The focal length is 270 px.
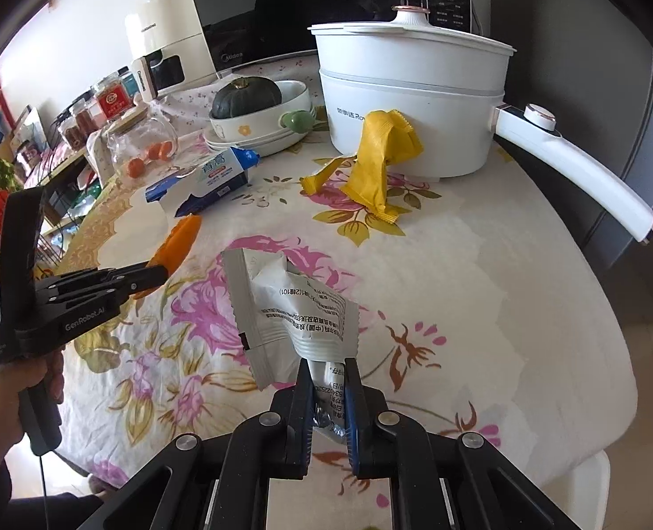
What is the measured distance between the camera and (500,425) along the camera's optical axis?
0.130m

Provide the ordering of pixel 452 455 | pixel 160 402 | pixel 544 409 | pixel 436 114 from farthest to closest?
pixel 436 114
pixel 160 402
pixel 544 409
pixel 452 455

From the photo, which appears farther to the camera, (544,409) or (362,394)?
(544,409)

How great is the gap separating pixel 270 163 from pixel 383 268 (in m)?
0.227

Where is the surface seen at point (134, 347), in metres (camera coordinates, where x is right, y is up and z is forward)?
(-0.185, -0.072, 0.205)

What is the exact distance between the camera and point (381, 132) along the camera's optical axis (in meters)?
0.206

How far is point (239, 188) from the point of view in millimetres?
322

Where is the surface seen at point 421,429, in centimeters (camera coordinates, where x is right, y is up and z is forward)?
(2.8, -4.7, 6.5)

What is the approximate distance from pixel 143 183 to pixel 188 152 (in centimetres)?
10.0

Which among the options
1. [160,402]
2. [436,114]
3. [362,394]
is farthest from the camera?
[436,114]

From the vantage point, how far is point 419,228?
246mm

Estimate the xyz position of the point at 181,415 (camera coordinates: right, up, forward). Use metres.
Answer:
(-0.112, -0.111, 0.163)

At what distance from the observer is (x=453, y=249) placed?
0.225m

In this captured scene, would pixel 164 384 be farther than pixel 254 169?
No

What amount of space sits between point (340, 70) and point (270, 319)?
0.808 ft

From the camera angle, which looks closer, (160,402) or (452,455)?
(452,455)

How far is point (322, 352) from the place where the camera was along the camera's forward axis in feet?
0.318

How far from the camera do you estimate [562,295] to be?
18.0cm

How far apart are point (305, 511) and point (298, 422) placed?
0.110m

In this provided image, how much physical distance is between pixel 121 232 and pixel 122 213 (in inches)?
2.42

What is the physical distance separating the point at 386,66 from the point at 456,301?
0.688ft

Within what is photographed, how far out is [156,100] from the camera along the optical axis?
0.444m

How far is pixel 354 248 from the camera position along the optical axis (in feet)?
0.782
